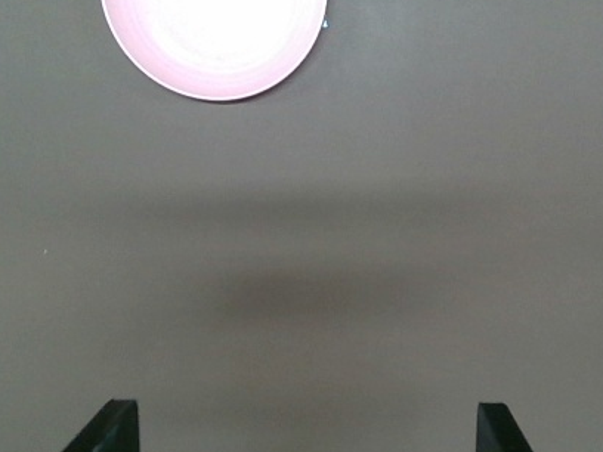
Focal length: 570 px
**What's the length of the vector from point (470, 151) to point (212, 39) in cm?**
26.7cm

**Say how far point (33, 124) is from point (383, 238). Measure in cm.**
35.1cm

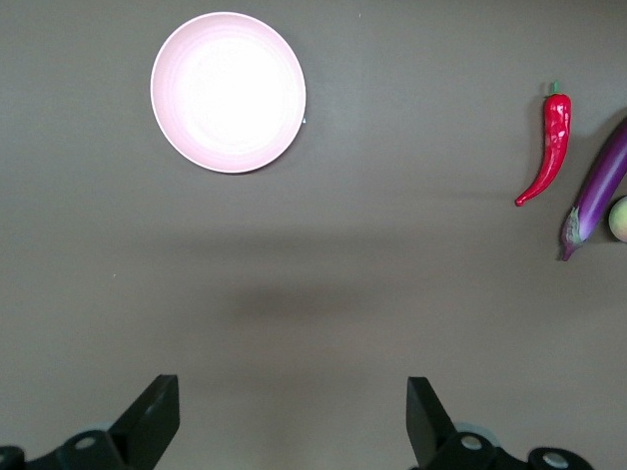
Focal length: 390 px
**What's the length of the vector from point (583, 218) to point (336, 262) in cm?**
36.2cm

**Say how far point (318, 69) is from point (115, 205). Measure in cm.**
33.7cm

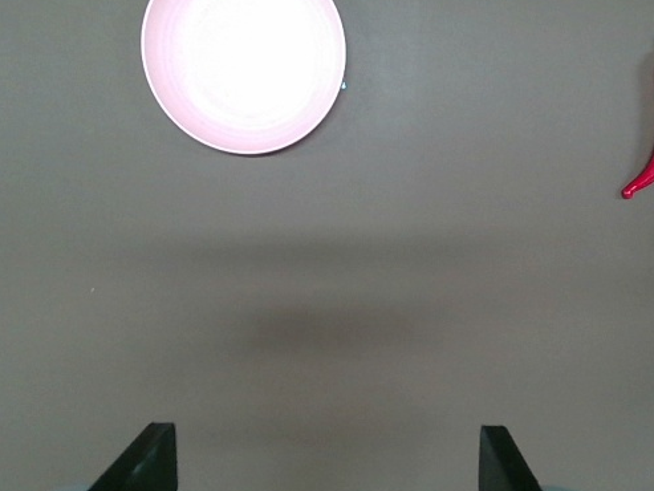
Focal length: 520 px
**What's the length of the vector from point (289, 292) to point (118, 453) in cm?**
28.1cm

**Say how far point (45, 267) is from point (506, 118). Measure in cm.**
52.1cm

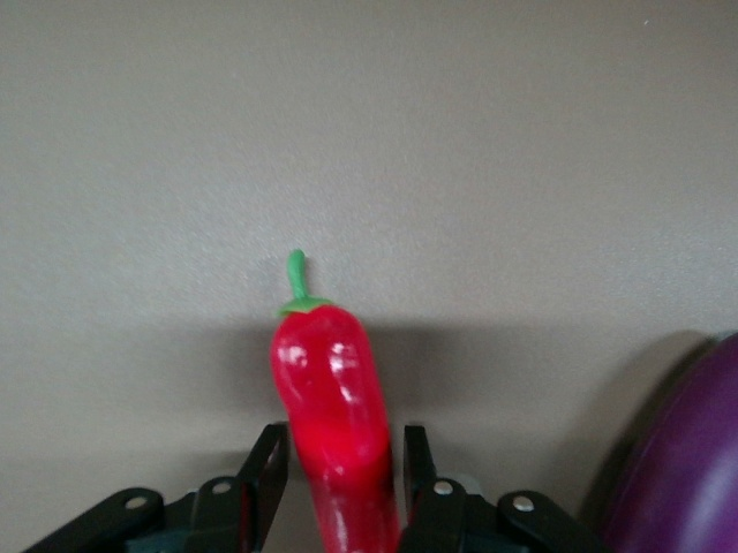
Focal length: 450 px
**What's the length of the vector from point (396, 301) to point (648, 326) in cm?**
9.9cm

**Say how far point (716, 434) is from point (331, 43). Measure in cm.**
18.9cm

